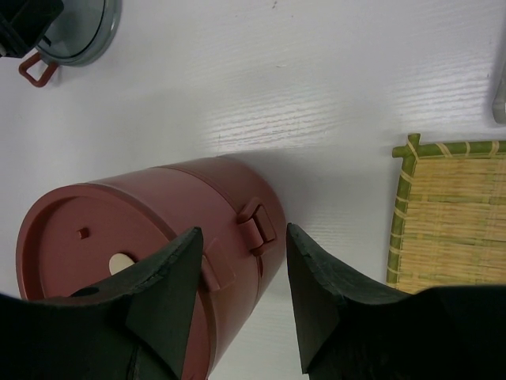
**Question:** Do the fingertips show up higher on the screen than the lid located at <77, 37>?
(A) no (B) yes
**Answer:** (A) no

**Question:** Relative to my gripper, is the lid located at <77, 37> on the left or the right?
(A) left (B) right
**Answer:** (A) left

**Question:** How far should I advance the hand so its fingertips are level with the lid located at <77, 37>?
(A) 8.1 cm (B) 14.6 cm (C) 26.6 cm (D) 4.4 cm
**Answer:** (C) 26.6 cm

